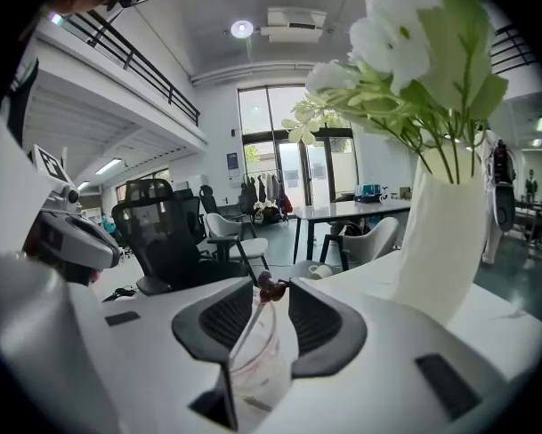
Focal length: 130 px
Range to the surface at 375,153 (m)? 3.419 metres.
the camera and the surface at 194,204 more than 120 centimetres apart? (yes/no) Yes.
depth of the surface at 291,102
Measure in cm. 350.4 centimetres.
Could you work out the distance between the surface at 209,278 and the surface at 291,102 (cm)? 500.5 centimetres.
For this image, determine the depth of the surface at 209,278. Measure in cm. 86.3 centimetres.
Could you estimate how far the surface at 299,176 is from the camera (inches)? 155.6 inches.
